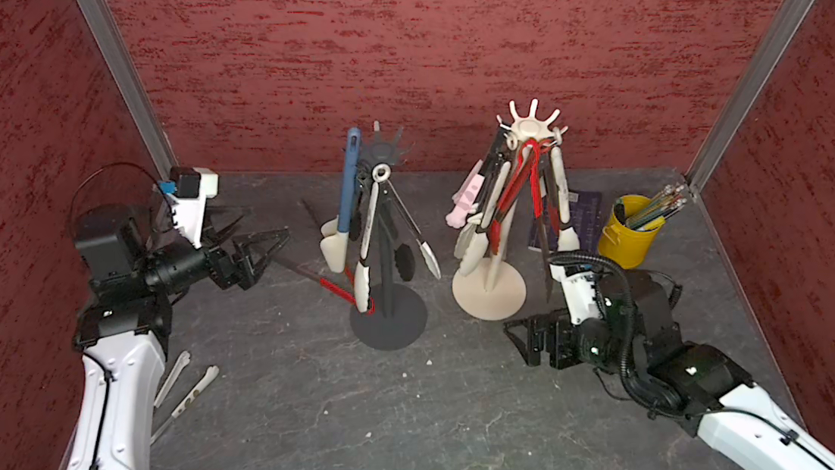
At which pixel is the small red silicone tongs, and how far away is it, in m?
(533, 146), 0.705 m
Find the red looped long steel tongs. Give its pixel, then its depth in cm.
(541, 148), 72.2 cm
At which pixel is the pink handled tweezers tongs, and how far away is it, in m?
(464, 202), 0.800 m
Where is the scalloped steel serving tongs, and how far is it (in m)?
(473, 239), 0.822 m
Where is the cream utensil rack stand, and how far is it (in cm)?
(489, 290), 103.8 cm
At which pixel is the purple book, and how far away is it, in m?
(586, 211), 1.160 m
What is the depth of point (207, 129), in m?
1.17
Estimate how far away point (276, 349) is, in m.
0.96
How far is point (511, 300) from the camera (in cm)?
103.3
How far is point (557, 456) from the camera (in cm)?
85.7
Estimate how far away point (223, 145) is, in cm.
120.8
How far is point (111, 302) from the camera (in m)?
0.60
